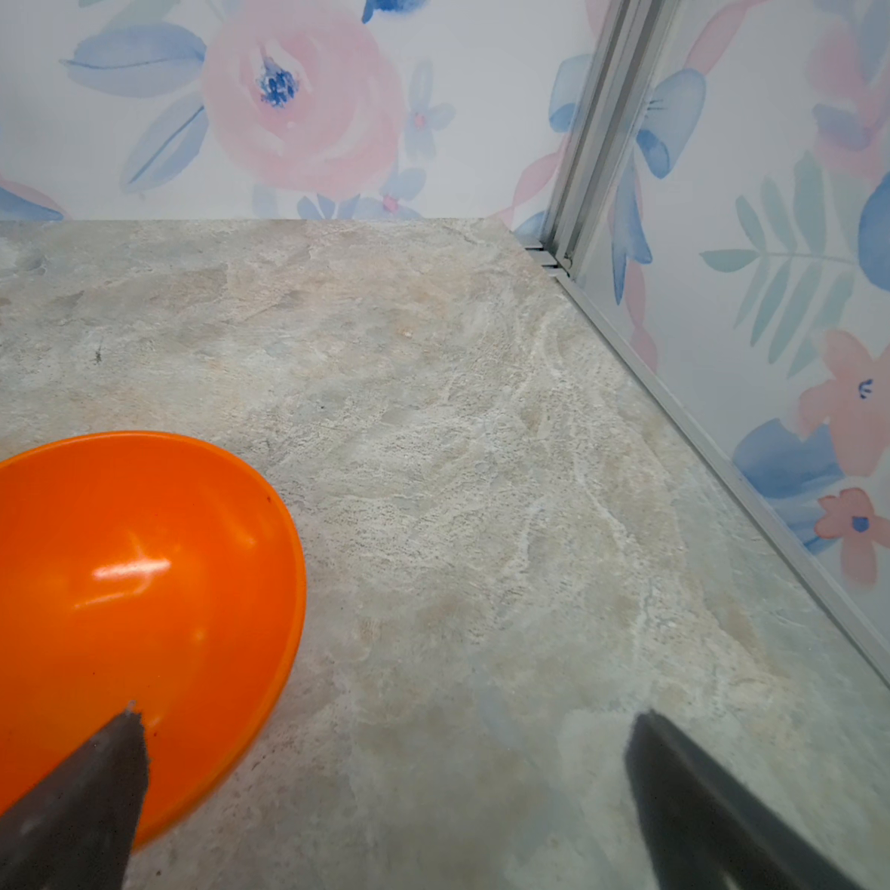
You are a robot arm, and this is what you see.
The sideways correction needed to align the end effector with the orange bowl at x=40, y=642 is 10.7 cm left.
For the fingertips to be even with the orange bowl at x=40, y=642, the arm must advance 4.9 cm.
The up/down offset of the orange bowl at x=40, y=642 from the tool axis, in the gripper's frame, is 2.8 cm down.
